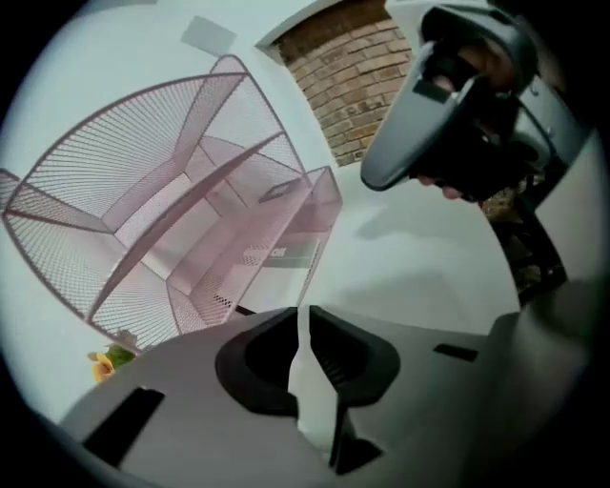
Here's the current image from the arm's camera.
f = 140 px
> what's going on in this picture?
a fisheye wrist view shows a gripper over a white surface with a pink mesh organizer on one side and a hand holding a dark grey device on the other.
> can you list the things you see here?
there's a pink mesh organizer, a patch of brick, a hand holding a dark grey device, a yellow flower-like thing with green, and the gripper itself.
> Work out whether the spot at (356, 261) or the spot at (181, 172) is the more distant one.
spot at (181, 172)
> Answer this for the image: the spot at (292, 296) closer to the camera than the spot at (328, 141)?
yes
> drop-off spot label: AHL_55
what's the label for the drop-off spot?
the drop-off spot is labelled AHL_55.
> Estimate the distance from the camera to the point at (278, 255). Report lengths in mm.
248
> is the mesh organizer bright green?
no, the mesh organizer is pink.
